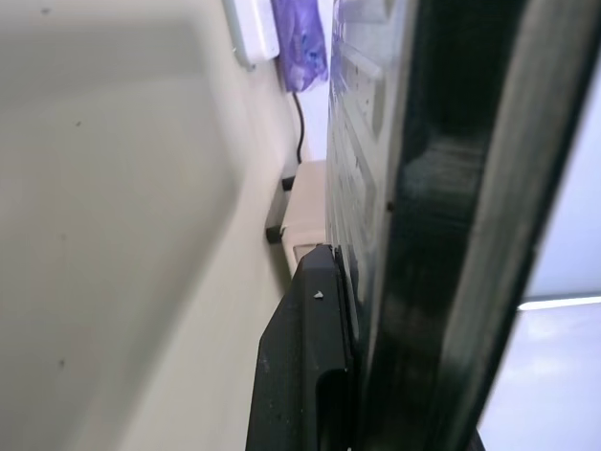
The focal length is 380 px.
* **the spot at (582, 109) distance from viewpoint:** 0.04m.
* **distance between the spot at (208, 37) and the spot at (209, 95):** 0.05m.
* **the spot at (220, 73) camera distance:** 0.30m.
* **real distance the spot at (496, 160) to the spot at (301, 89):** 0.52m.
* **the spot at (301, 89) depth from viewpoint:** 0.53m.
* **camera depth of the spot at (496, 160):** 0.04m.
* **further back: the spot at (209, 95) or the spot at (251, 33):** The spot at (251, 33).
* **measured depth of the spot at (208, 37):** 0.28m.
